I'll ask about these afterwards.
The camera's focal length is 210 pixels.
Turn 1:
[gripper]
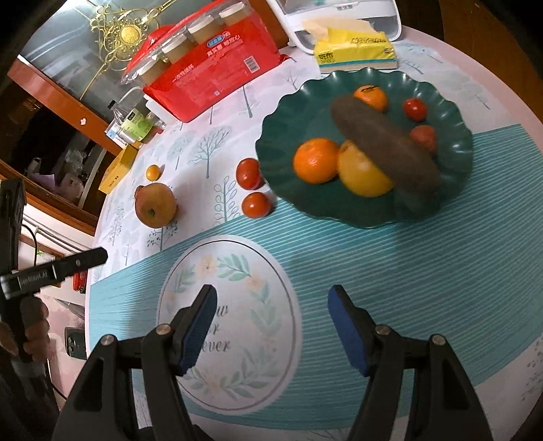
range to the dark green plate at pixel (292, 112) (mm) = 241
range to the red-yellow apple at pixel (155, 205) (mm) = 255
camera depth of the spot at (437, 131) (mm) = 149
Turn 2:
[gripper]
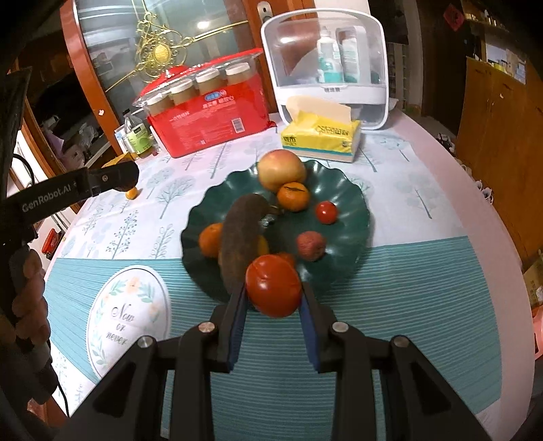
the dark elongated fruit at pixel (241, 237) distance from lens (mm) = 170
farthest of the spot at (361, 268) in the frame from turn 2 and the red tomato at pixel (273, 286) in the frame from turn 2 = spot at (361, 268) in the frame from turn 2
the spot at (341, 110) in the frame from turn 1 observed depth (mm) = 131
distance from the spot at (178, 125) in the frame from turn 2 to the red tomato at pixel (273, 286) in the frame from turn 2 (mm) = 488
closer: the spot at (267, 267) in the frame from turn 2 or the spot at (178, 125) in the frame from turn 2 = spot at (267, 267) in the frame from turn 2
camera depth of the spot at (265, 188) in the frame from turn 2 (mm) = 289
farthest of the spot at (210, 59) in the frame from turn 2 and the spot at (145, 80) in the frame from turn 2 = spot at (145, 80) in the frame from turn 2
